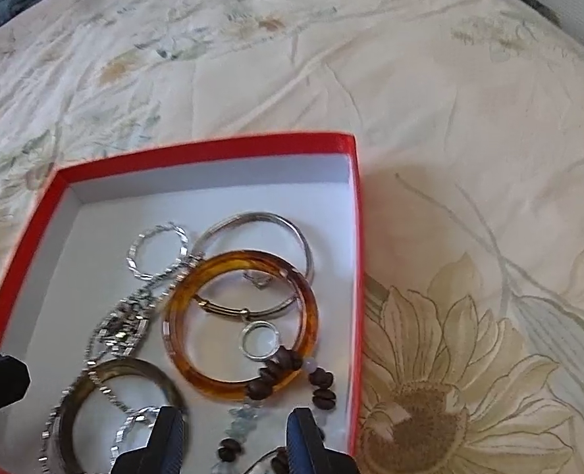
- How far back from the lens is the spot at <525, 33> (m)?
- 0.319 m.
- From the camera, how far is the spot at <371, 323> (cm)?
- 18.4 cm.
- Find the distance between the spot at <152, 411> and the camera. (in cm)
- 17.6 cm.
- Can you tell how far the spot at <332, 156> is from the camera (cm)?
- 23.3 cm.
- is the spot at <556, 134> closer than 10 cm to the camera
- No.
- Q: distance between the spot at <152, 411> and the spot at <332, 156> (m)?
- 0.169 m.
